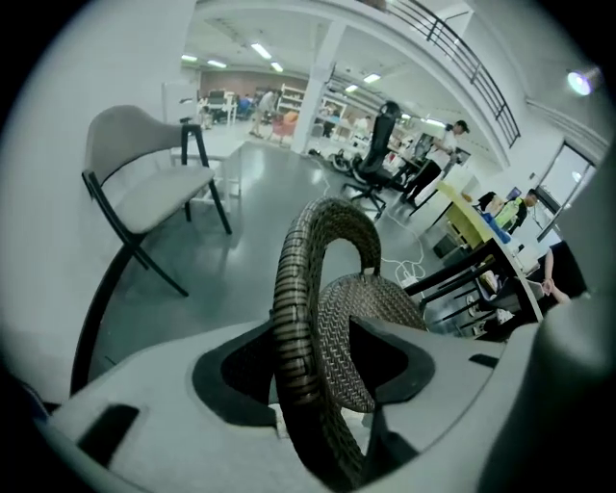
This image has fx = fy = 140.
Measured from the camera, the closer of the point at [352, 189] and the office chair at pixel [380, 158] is the office chair at pixel [380, 158].
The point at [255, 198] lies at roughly 1.17 m from the camera.
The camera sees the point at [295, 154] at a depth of 2.29 m.
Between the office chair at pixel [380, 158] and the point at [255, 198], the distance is 1.26 m.
